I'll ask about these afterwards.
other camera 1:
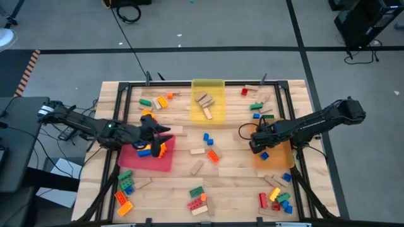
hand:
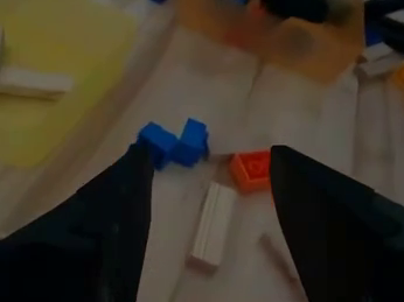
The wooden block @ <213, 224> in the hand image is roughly 0.9 inches across.
